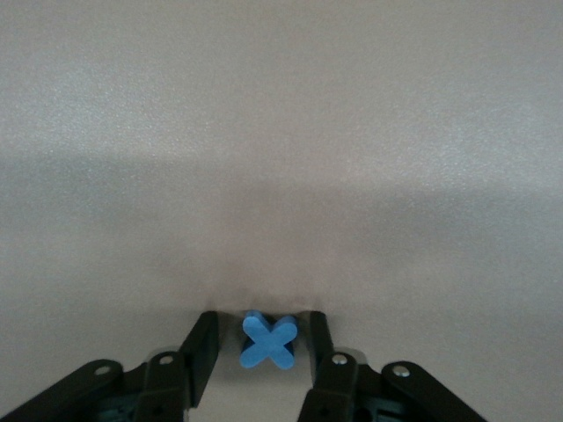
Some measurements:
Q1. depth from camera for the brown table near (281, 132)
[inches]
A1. 5.7 in.

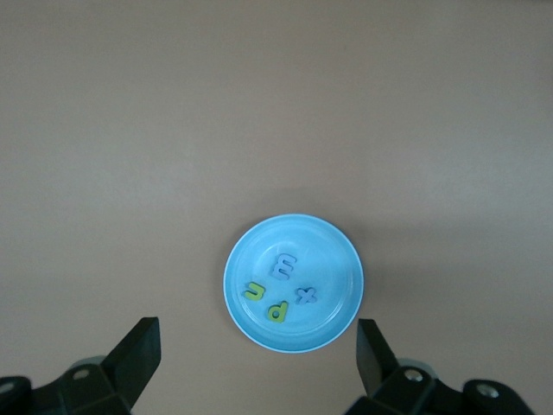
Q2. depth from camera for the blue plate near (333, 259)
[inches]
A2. 19.5 in.

